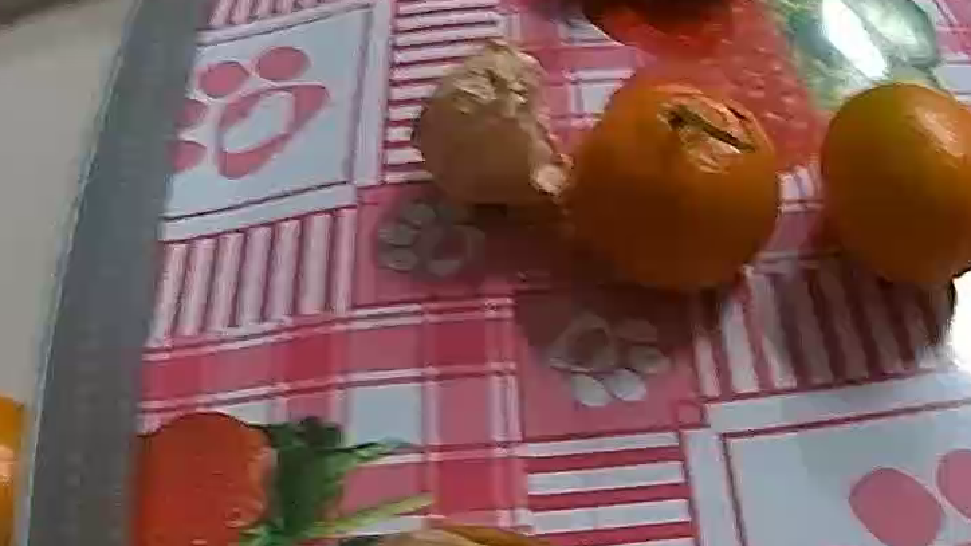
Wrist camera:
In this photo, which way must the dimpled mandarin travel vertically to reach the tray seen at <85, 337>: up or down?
Down.
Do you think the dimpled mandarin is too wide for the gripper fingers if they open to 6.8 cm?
No.
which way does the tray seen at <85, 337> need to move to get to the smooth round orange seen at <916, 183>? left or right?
Right.
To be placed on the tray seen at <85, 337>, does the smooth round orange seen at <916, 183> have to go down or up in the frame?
Down.
